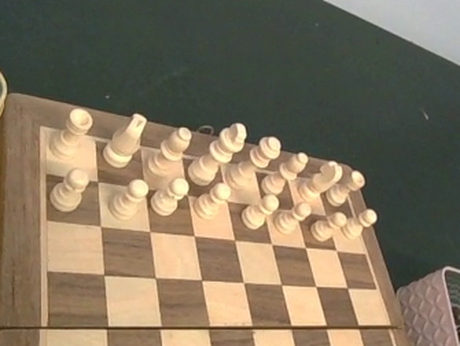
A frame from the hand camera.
What's nearer the camera in this picture, the spot at x=269, y=260 or the spot at x=254, y=19?

the spot at x=269, y=260

Under 80 centimeters from the camera, the pink tin @ x=449, y=333?

yes

Roughly how far is the pink tin @ x=449, y=333 from the spot at x=268, y=268 in the actual scene? [cm]

about 15 centimeters

How far into the scene is the spot at x=51, y=118, counting from the camera? [cm]

about 32 centimeters

Depth reading at the spot at x=143, y=253? [cm]

about 31 centimeters

Report the depth value at the spot at x=268, y=268. [cm]

about 36 centimeters

What is the direct line distance between the spot at x=51, y=118 and the spot at x=254, y=19? [cm]

about 29 centimeters

From the camera, how far is the spot at x=266, y=194? [cm]

about 39 centimeters

